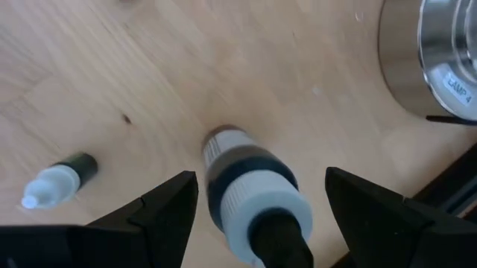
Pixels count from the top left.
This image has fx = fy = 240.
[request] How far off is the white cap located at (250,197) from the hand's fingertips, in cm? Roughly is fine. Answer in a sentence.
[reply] The gap between the jaw tips and the white cap located at (250,197) is about 3 cm.
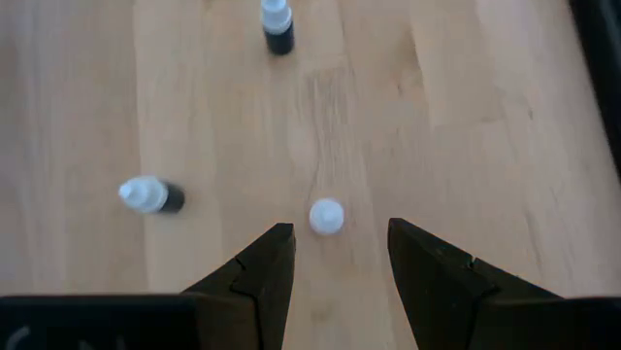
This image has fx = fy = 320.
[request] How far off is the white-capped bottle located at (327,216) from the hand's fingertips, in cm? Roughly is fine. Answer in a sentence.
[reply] The gap between the jaw tips and the white-capped bottle located at (327,216) is about 5 cm.
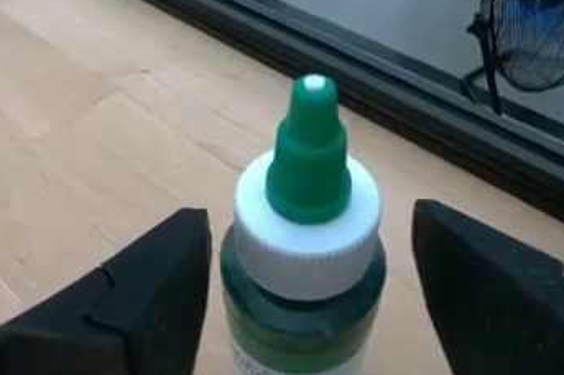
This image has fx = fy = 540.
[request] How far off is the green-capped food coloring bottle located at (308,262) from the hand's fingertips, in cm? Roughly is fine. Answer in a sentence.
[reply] The gap between the jaw tips and the green-capped food coloring bottle located at (308,262) is about 2 cm.
